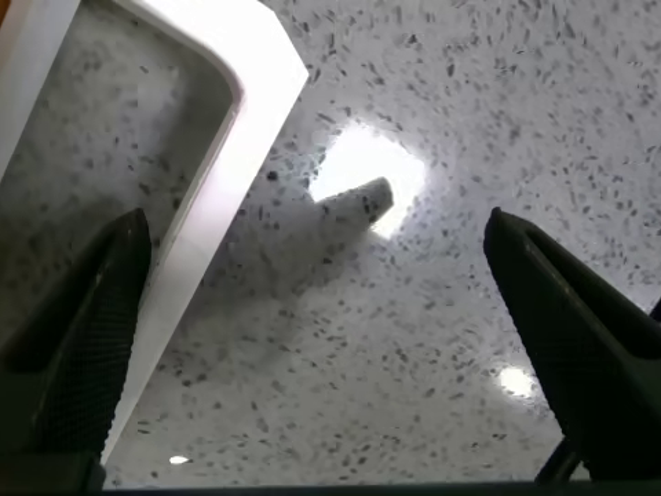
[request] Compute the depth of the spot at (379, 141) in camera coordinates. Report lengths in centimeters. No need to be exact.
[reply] 15 cm
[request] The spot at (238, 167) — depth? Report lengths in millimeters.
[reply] 104 mm
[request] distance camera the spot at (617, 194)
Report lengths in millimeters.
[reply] 185 mm
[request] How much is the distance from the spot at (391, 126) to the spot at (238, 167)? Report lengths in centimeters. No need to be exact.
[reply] 6 cm
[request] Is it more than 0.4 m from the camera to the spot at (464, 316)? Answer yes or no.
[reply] no
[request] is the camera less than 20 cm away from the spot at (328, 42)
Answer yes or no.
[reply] yes
